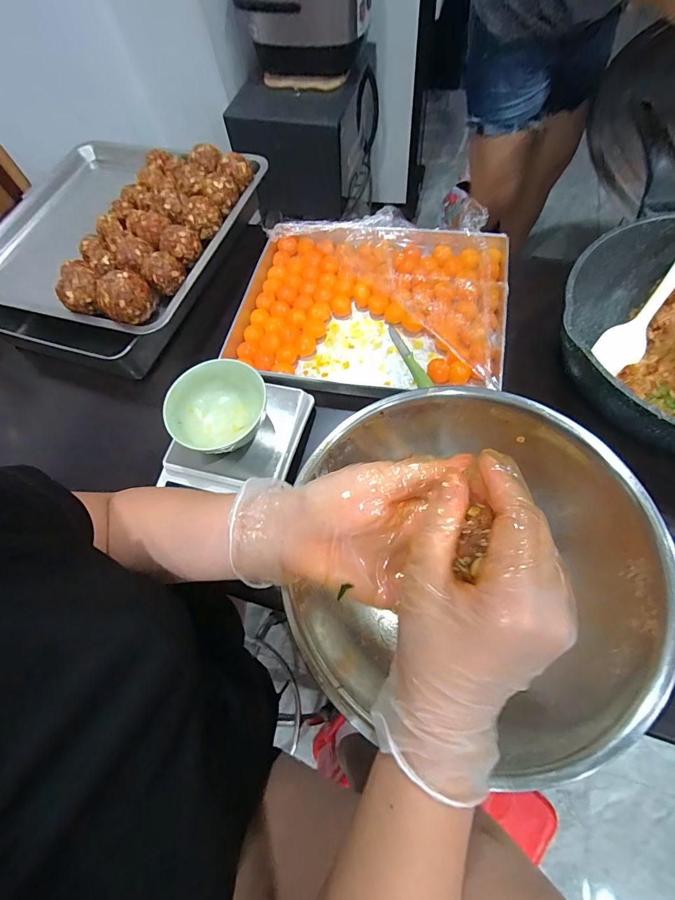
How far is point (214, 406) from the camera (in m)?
0.41
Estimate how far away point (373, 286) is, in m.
0.53
